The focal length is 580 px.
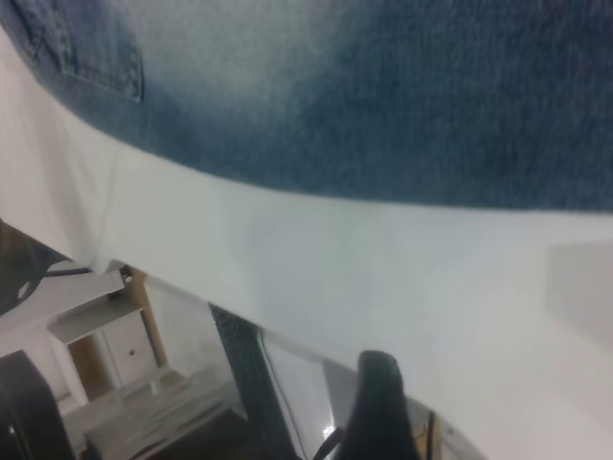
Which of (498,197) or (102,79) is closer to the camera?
(498,197)

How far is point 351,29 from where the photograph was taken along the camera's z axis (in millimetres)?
162

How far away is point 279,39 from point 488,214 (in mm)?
83

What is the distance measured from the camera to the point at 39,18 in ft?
1.15

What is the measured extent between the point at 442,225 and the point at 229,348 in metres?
1.03

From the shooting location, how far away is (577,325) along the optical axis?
0.16 m

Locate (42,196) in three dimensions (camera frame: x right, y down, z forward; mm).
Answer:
(-239, -36, 542)

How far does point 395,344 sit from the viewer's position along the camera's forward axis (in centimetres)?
21.5

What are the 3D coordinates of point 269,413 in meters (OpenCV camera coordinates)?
(-0.065, 0.356, 1.172)

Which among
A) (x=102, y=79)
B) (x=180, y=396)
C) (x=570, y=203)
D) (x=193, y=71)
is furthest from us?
(x=180, y=396)

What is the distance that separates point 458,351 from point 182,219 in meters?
0.18

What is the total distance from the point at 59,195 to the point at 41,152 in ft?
0.12

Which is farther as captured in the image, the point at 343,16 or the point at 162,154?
the point at 162,154

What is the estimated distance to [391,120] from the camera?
167 mm

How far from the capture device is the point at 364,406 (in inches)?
3.99

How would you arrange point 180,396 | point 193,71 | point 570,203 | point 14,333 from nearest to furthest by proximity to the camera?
point 570,203 < point 193,71 < point 180,396 < point 14,333

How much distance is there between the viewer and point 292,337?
0.27m

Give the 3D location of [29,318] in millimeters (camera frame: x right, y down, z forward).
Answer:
(-1471, 443, 3166)

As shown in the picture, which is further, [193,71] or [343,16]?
[193,71]

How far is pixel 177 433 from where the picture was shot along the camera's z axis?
1.20m

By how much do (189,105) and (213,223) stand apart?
71mm

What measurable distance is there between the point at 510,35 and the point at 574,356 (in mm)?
87

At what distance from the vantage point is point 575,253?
0.15 metres
